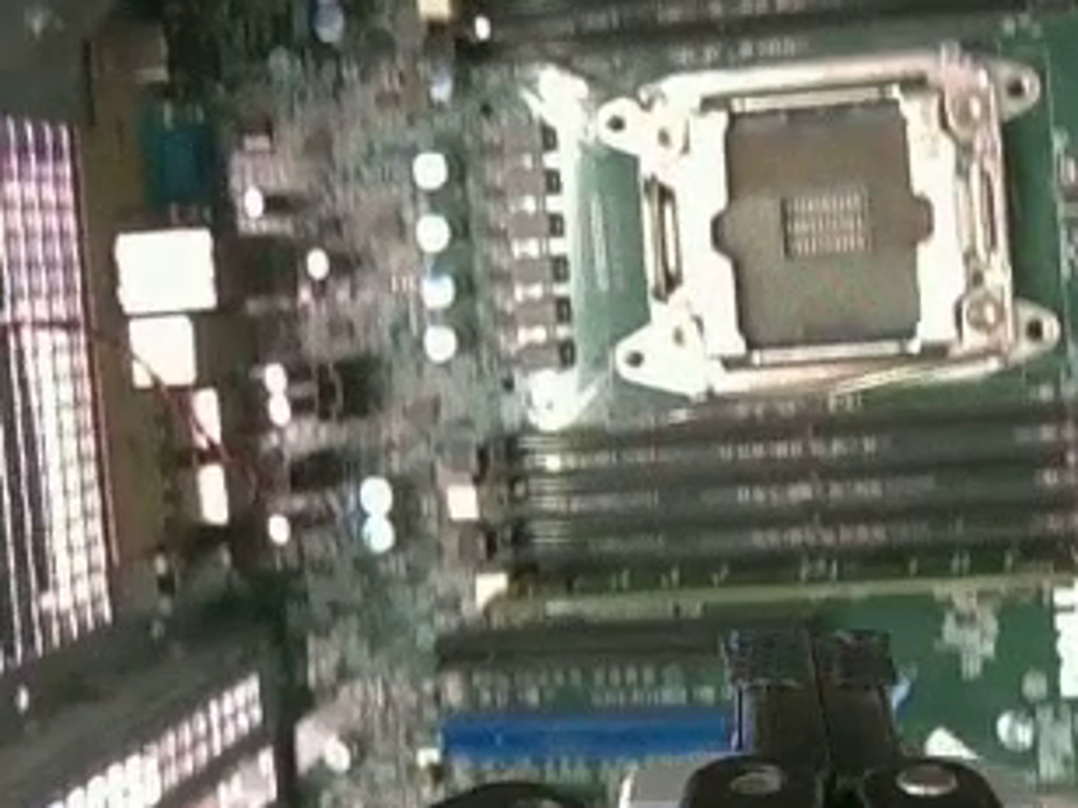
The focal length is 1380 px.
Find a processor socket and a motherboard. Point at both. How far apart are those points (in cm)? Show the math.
Processor socket: pixel (827, 211), depth ≈ 32.2 cm
Motherboard: pixel (733, 236), depth ≈ 32.4 cm
Offset in the image plane ≈ 2.3 cm
Depth offset = 32.4 − 32.2 = 0.2 cm
Total distance = √(offset in the image plane² + depth offset²) = √(2.3² + 0.2²) = 2.3 cm
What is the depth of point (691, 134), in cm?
32.5
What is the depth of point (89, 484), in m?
0.304
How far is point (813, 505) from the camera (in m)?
0.324
